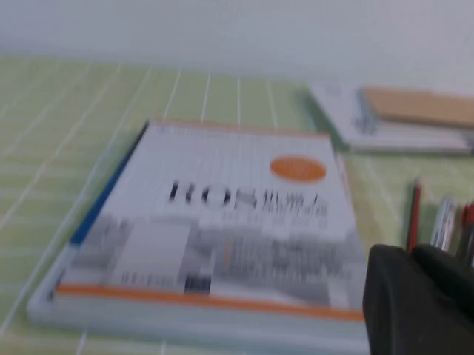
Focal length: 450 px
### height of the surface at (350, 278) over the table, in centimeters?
It's 3.6 cm up.

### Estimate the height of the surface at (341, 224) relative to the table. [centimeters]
It's 3.6 cm up.

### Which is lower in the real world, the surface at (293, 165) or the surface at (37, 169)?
The surface at (37, 169) is lower.

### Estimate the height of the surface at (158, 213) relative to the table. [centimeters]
Its height is 3.4 cm.

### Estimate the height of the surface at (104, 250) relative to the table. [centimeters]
Its height is 3.5 cm.

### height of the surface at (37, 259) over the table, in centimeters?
Its height is 0.0 cm.

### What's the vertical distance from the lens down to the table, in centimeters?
The camera is at 22.8 cm.

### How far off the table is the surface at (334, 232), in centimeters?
It's 3.6 cm up.

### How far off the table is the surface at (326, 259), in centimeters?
Its height is 3.7 cm.

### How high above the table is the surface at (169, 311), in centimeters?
Its height is 2.8 cm.

